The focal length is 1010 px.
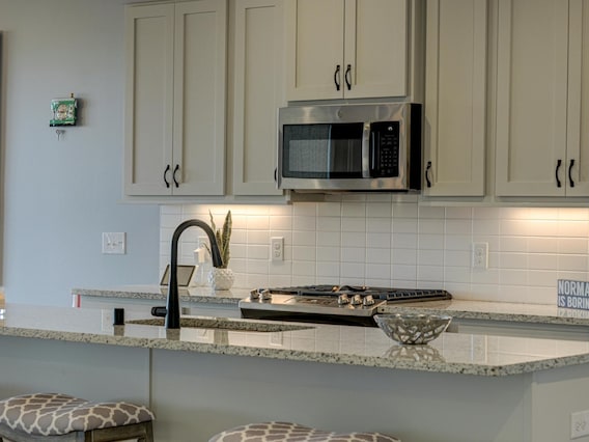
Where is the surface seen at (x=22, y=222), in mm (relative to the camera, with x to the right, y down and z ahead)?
(-1653, 9, 6151)

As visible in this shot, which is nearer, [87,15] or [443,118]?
[443,118]

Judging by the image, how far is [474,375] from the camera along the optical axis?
8.75 ft

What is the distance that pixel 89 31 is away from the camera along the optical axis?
589cm

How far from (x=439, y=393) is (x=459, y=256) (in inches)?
84.1

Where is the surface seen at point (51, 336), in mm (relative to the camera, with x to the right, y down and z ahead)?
(-763, 363, 3179)

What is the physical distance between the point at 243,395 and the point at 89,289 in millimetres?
2375

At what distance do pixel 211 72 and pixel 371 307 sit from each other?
159cm

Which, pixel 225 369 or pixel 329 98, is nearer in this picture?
pixel 225 369

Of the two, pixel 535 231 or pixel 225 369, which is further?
pixel 535 231

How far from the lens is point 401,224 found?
499 cm

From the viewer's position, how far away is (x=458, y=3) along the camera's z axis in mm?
4517

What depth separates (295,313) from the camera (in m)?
4.48

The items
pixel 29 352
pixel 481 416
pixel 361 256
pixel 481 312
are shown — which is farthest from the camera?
pixel 361 256

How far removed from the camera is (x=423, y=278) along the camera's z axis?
4.92 m

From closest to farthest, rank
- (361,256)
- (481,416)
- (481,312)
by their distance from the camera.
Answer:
(481,416)
(481,312)
(361,256)

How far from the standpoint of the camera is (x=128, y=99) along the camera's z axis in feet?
17.7

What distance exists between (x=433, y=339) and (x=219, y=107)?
2.50 meters

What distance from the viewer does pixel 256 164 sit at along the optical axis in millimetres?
5048

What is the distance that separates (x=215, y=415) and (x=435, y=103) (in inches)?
80.6

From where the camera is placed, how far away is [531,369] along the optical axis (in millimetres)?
2580

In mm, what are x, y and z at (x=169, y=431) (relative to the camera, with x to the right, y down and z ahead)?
(-394, 663, 3195)

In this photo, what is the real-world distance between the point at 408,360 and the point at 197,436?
2.87 ft
